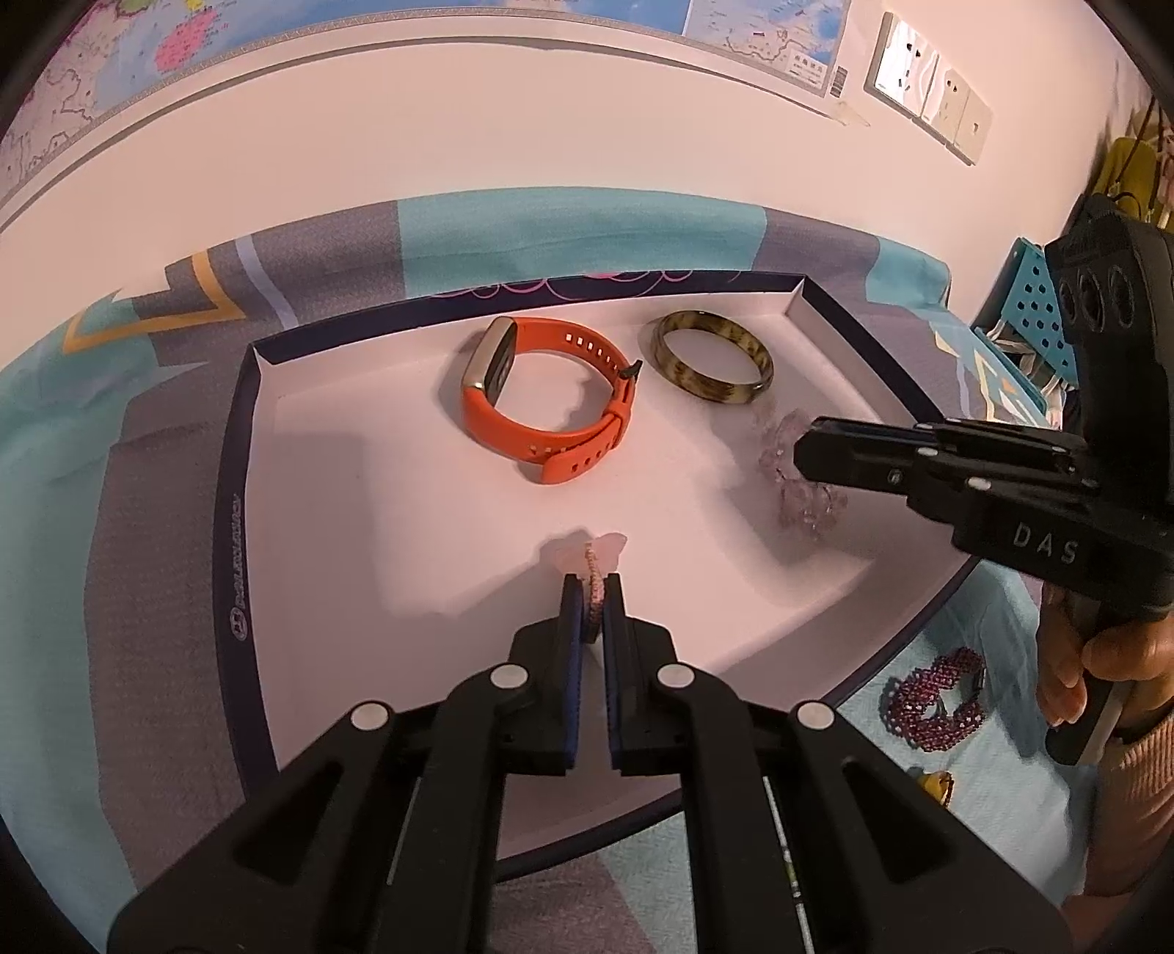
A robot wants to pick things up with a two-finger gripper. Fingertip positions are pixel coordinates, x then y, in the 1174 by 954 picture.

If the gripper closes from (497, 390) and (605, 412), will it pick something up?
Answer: No

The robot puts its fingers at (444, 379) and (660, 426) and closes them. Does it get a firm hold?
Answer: Yes

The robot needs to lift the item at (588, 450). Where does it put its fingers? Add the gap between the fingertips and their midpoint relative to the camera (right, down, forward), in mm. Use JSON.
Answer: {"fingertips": [[444, 387], [661, 415]], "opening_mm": 84, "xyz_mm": [-14, -28, 168]}

